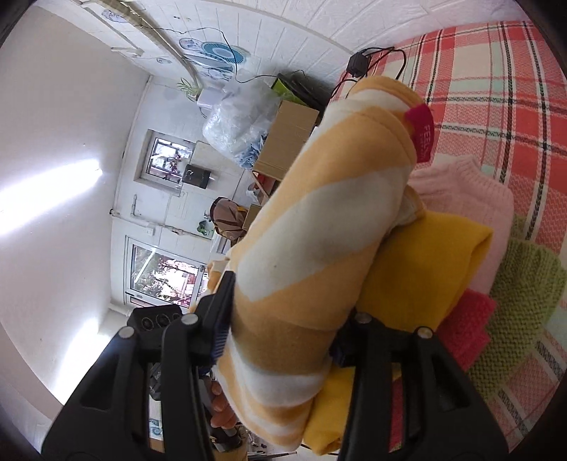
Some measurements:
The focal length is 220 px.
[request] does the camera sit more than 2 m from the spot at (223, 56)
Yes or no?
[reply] No.
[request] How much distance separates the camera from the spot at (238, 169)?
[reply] Approximately 1.969 m.
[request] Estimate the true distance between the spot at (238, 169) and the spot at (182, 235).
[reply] Approximately 0.916 m.
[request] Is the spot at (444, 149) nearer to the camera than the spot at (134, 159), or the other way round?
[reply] The spot at (444, 149).
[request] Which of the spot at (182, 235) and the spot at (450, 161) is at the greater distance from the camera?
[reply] The spot at (182, 235).
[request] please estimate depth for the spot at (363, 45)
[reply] Approximately 0.400 m.
